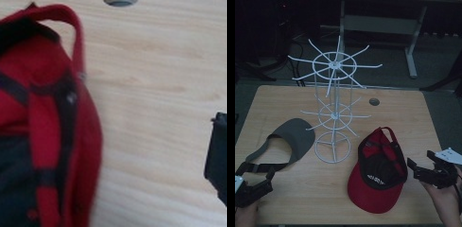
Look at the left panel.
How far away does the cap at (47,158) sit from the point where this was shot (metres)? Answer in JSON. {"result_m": 0.23}
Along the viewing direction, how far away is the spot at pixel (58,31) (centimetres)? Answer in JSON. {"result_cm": 38}
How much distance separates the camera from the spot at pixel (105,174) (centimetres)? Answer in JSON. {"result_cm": 25}
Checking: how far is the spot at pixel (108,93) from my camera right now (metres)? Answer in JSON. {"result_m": 0.31}
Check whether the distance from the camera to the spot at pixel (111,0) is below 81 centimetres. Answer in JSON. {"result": true}
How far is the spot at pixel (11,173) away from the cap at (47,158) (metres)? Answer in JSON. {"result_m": 0.03}
